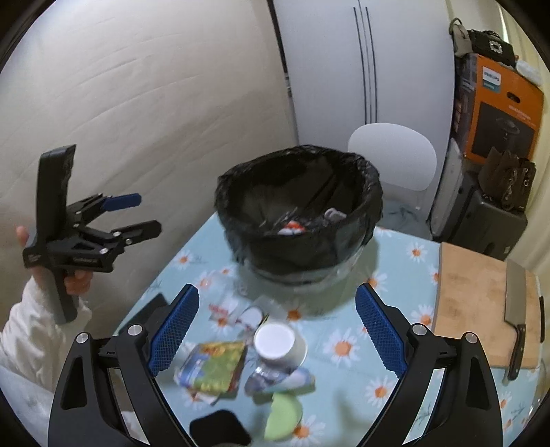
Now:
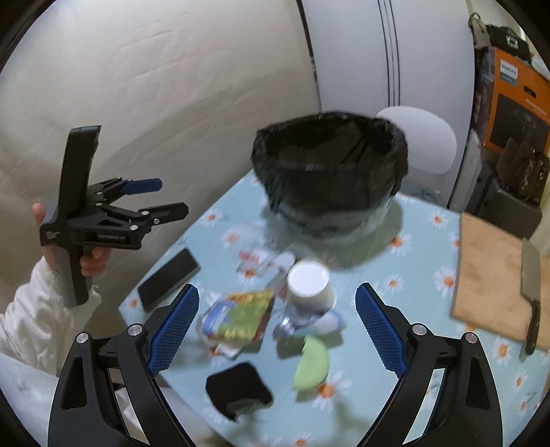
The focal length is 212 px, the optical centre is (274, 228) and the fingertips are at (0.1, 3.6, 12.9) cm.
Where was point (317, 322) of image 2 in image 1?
[285, 381]
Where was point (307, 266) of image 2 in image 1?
[272, 327]
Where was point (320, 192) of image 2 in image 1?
[282, 255]
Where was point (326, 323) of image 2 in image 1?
[294, 380]
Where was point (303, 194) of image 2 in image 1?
[265, 257]
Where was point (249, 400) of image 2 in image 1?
[229, 443]
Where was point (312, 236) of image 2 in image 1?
[281, 284]
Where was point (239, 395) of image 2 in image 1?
[219, 439]
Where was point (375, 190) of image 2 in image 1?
[343, 248]
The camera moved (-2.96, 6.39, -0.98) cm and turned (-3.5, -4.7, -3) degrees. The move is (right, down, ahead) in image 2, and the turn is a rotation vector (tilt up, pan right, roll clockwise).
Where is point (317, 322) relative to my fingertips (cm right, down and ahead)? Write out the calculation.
Same point in image 1: (285, 381)
Lens distortion: too large to triangulate
Depth by eye: about 22.8 cm
Right of the camera: about 5.1 cm
Down from the camera: about 11.0 cm
Offset = (right, down, depth) - fingertips = (5.1, 11.0, 22.8) - (0.1, 3.6, 12.9) = (5.0, 7.4, 9.9) cm
If I closed now, would that point be between the fingertips? no
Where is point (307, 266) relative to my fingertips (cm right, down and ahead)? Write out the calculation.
Same point in image 1: (272, 327)
Lens distortion: too large to triangulate
Depth by eye: about 27.3 cm
Right of the camera = (x - centre x) * depth / focal length = (307 - 274) * 27.3 / 212 = 4.2 cm
Down from the camera = (y - centre y) * depth / focal length = (266 - 228) * 27.3 / 212 = 4.9 cm
Offset = (right, down, depth) - fingertips = (4.2, 4.9, 27.3) - (0.1, 3.6, 12.9) = (4.1, 1.3, 14.4) cm
If I closed now, would that point be between the fingertips? no
